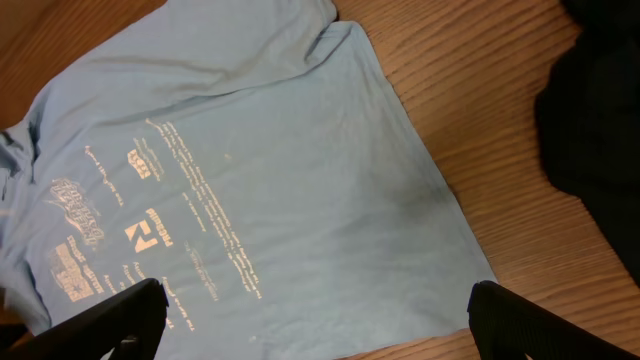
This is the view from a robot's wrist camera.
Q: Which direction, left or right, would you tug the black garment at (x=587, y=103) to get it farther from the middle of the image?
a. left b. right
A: b. right
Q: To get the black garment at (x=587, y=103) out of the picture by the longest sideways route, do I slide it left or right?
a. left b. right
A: a. left
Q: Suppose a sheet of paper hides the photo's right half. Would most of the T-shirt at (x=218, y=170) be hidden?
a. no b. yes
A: a. no
